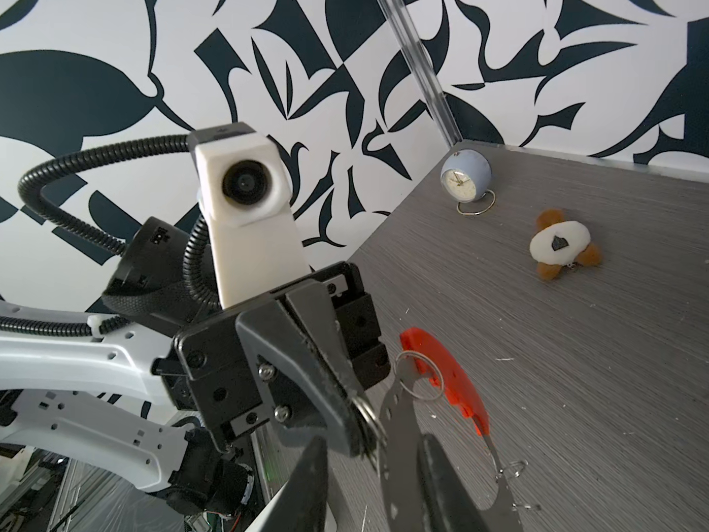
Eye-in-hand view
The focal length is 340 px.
- Which is further into the scene, the point at [514, 23] or the point at [469, 146]? Use a full sentence.
- Depth comparison of the point at [514, 23] and the point at [469, 146]: the farther is the point at [469, 146].
- Check whether the distance from the camera to the point at [435, 139] exceeds 68 centimeters. True or false?
- true
- dist the point at [469, 146] to the point at [308, 202] in centimetres? Use a full sentence.
- A string stretched from the point at [469, 146] to the point at [308, 202] would measure 40.1 centimeters.
- Compute the norm of the vector from the point at [705, 111] to the point at [588, 455]. (Unit: centimetres) Use a full sentence.
- The actual distance between the point at [705, 111] and the point at [588, 455] is close to 41.5 centimeters.
- Is the point at [308, 202] nearer than 39 centimeters to the camera or not? True or false?
- false
- At what distance from the camera does the point at [588, 455] appear in centimetres? Use a full sentence.
- The point at [588, 455] lies at roughly 33.1 centimeters from the camera.
